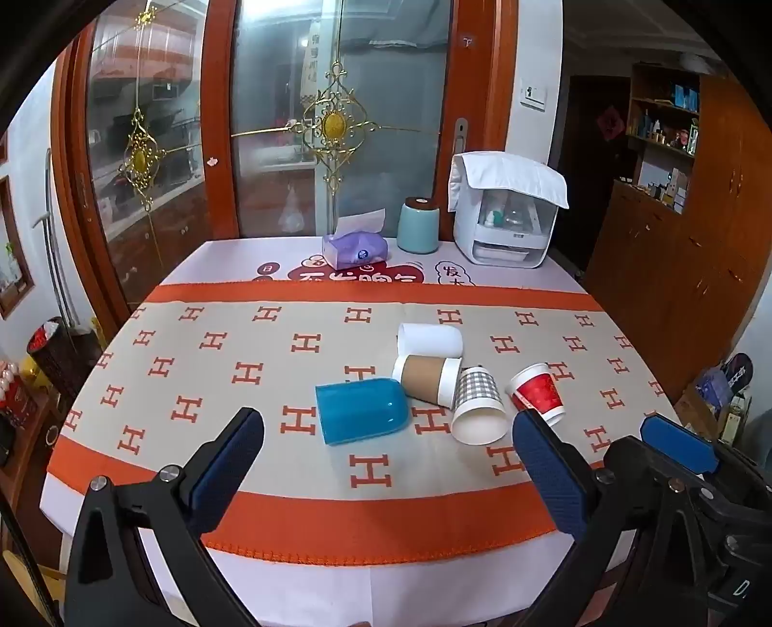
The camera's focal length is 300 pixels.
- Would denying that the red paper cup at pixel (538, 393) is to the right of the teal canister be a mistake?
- Yes.
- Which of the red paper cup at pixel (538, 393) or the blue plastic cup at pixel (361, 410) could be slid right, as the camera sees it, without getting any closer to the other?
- The red paper cup.
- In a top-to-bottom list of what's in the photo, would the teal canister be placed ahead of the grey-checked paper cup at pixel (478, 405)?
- Yes.
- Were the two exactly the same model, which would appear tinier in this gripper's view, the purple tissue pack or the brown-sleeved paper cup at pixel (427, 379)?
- The purple tissue pack.
